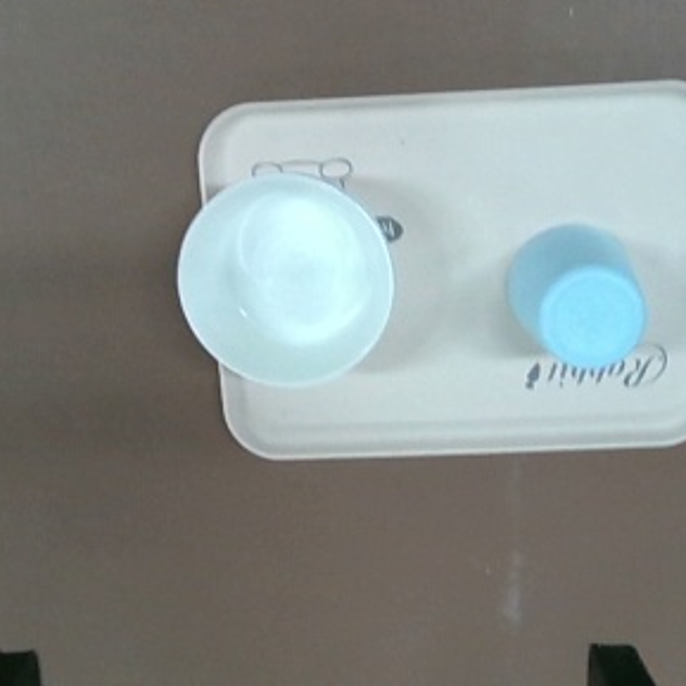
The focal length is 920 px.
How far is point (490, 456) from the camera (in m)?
0.586
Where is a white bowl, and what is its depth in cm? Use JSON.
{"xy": [283, 276], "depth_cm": 54.8}
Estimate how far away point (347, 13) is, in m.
0.524
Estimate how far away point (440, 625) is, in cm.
61.6
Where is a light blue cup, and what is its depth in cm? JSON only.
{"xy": [573, 288], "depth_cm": 46.8}
